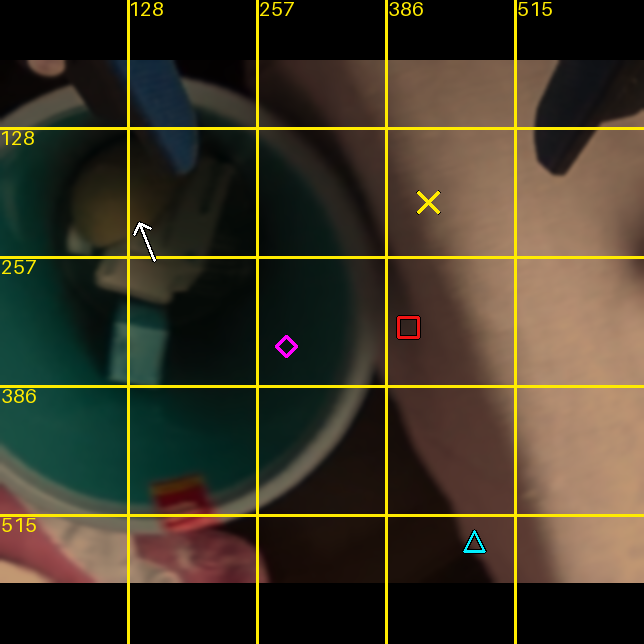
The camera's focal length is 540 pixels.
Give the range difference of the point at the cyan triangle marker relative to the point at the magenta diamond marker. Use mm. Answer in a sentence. Subtracting the depth of the point at the magenta diamond marker from that of the point at the cyan triangle marker gives 130 millimetres.
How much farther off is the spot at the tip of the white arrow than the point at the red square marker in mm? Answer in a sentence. With the point at the red square marker set to zero depth, the spot at the tip of the white arrow sits at 110 millimetres.
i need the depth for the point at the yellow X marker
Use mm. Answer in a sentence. The point at the yellow X marker is at a depth of 196 millimetres.
